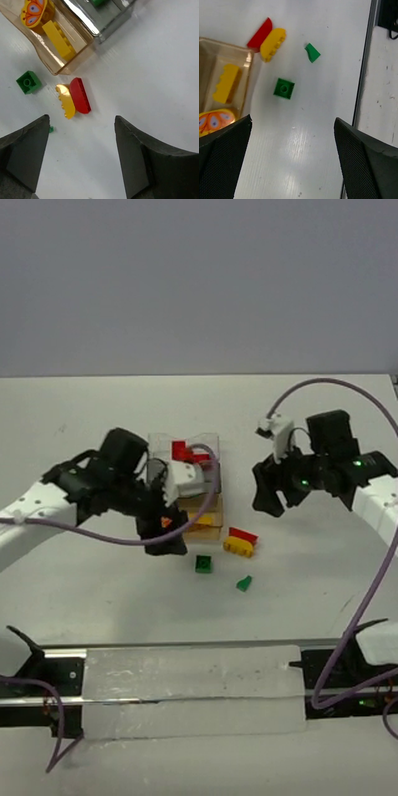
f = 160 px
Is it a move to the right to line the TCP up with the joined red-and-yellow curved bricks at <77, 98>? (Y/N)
N
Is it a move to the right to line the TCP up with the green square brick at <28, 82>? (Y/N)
N
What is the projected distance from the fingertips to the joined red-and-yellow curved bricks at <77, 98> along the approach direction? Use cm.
9.4 cm
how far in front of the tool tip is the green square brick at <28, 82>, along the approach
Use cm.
13.8 cm
